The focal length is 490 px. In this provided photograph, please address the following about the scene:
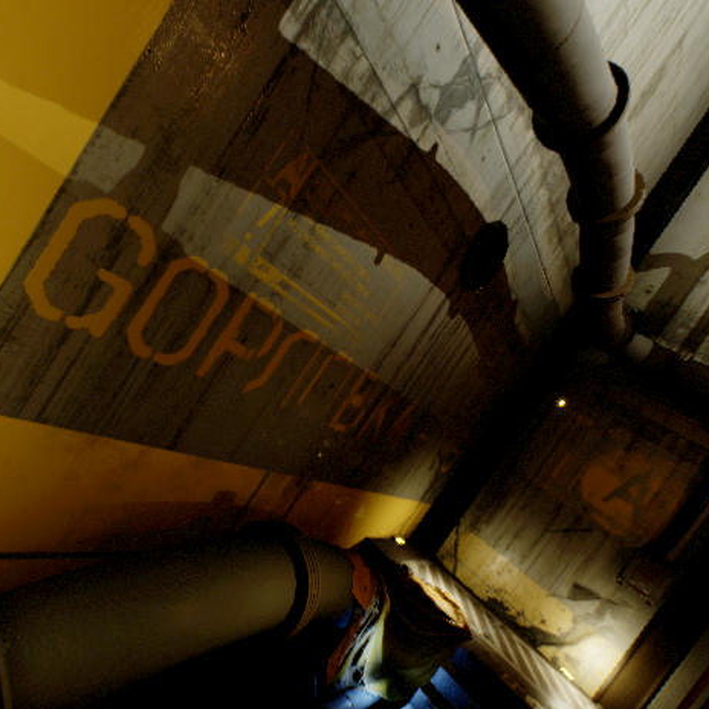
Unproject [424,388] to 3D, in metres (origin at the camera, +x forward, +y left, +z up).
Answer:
(6.58, -0.88, -0.46)

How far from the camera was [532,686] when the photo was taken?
6309 millimetres

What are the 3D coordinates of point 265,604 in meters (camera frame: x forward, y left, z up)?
(3.55, 0.68, -1.86)

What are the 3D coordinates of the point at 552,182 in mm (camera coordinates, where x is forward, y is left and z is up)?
(6362, -2401, 2113)

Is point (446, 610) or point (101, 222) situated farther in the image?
point (446, 610)

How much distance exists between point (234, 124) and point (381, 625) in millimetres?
5660

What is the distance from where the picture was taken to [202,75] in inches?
106

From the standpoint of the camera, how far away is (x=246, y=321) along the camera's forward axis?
12.4 ft

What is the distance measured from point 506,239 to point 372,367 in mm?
2291

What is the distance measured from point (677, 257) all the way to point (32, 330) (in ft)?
31.7

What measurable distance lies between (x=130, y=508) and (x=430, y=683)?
423 centimetres

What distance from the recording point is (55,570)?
3535 mm

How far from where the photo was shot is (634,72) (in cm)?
653

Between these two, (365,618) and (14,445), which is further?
(365,618)

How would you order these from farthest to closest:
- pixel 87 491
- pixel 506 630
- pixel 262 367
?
pixel 506 630
pixel 262 367
pixel 87 491

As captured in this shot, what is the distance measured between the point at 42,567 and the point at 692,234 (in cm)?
1032

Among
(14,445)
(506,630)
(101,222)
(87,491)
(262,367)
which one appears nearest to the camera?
(101,222)

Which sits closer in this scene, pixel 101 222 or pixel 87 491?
pixel 101 222

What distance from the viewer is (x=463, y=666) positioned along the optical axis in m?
6.02

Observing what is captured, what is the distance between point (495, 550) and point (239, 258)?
7313 mm

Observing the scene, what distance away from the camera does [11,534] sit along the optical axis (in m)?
3.12

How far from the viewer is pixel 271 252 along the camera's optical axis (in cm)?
364

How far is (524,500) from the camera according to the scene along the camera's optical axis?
8.67 metres
